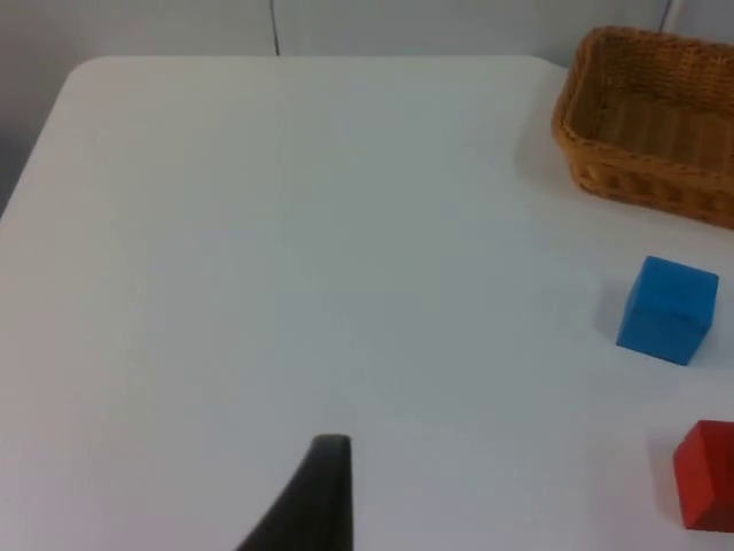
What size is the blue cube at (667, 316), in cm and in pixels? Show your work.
Real size ~ 6.6 cm
Edges: (655, 356), (684, 265)
Size in pixels = sqrt((684 - 655)**2 + (356 - 265)**2) = 96 px
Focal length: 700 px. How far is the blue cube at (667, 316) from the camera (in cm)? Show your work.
Distance from the camera = focal length * real size / size in pixels = 700 * 6.6 / 96 = 48.1 cm
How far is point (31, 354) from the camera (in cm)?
50.4
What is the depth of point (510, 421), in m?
0.467
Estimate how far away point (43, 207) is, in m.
0.600
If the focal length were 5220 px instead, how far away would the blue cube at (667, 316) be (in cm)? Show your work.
Distance from the camera = focal length * real size / size in pixels = 5220 * 6.6 / 96 = 358.9 cm
